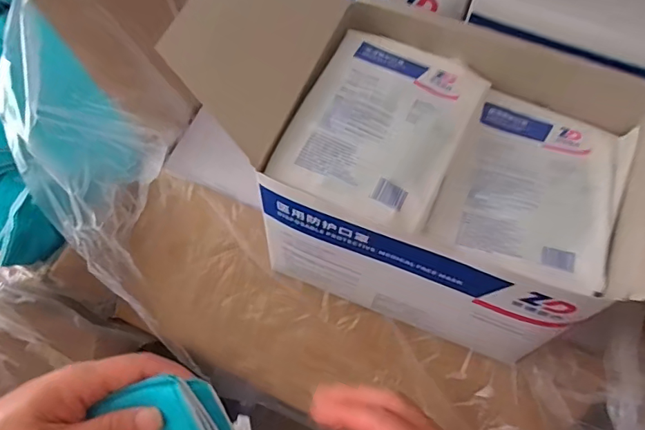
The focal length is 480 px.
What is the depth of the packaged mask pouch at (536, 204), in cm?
38.2
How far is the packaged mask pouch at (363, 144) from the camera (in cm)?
37.5
